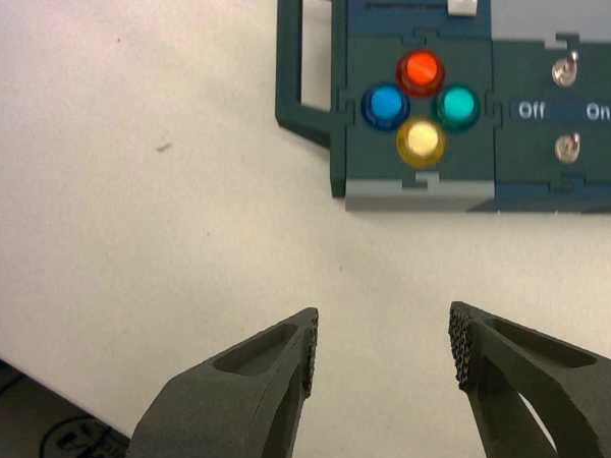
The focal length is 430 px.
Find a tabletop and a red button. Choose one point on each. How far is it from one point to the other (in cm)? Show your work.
Tabletop: pixel (237, 255), depth: about 36.4 cm
Red button: pixel (423, 69), depth: about 28.2 cm
Gap in the image plane: about 18.9 cm
Depth gap = 36.4 - 28.2 = 8.2 cm
Distance = sqrt(gap in the image plane^2 + depth gap^2) = sqrt(18.9^2 + 8.2^2) = 20.6 cm
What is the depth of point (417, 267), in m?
0.368
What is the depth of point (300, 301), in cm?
36.3
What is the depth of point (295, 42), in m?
0.290
